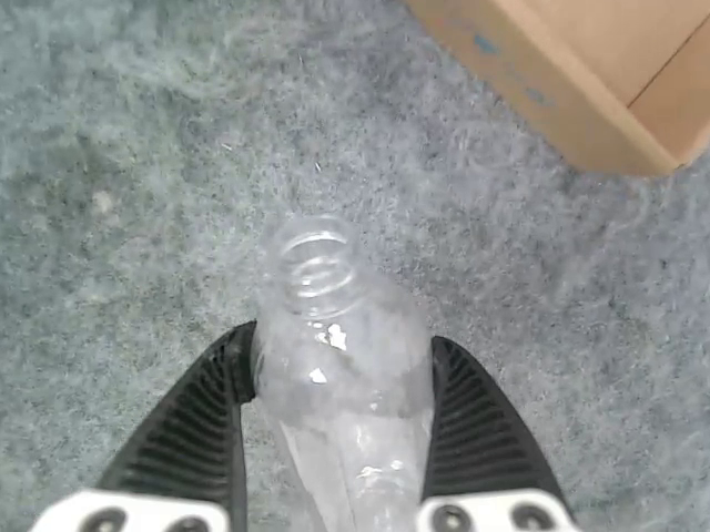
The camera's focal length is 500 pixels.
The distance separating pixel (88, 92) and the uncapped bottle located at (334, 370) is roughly 13.2 cm.
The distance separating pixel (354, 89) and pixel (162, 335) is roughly 11.6 cm.
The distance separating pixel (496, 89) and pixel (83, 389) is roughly 19.0 cm.
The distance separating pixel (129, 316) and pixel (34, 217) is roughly 4.8 cm.
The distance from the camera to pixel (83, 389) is 19.4 cm.
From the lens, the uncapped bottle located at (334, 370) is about 12.1 cm away.
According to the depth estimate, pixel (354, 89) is 17.7 cm from the camera.
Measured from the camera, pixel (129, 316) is 18.9 cm away.
